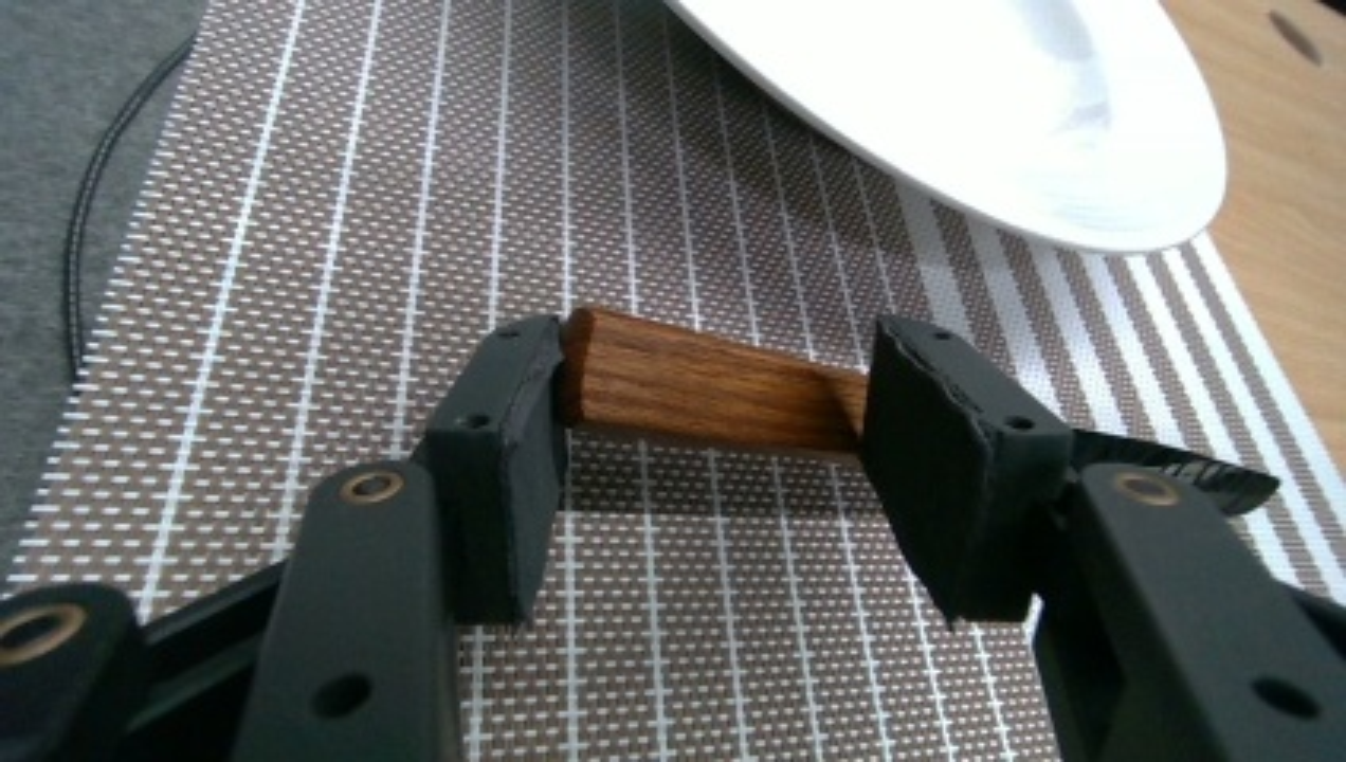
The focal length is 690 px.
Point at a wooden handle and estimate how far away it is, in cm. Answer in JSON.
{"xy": [661, 382], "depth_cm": 9.3}
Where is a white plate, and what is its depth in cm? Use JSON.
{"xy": [1026, 103], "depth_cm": 20.3}
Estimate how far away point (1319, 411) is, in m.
0.219
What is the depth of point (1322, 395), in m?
0.226
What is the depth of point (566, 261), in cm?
12.5
